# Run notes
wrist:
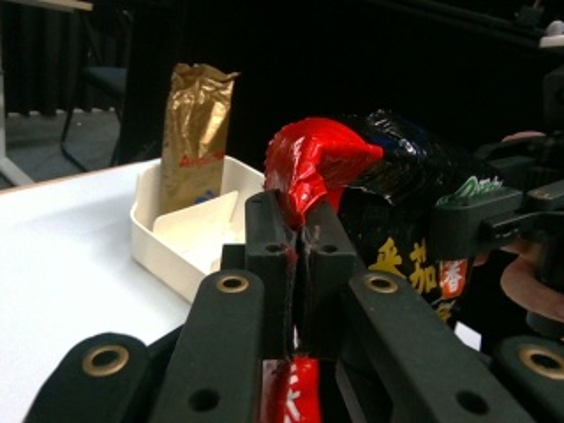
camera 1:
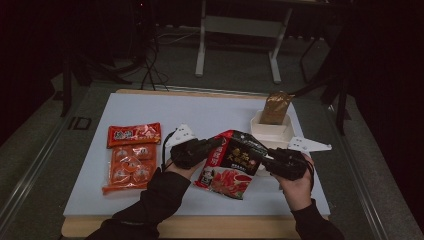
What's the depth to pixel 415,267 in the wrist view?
approx. 151 mm
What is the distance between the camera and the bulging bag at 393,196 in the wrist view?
approx. 136 mm
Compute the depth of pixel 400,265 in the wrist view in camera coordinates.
approx. 145 mm
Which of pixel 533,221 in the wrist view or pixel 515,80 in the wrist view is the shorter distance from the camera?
pixel 533,221 in the wrist view
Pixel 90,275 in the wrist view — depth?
approx. 337 mm
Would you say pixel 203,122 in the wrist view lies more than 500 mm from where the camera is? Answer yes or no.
no
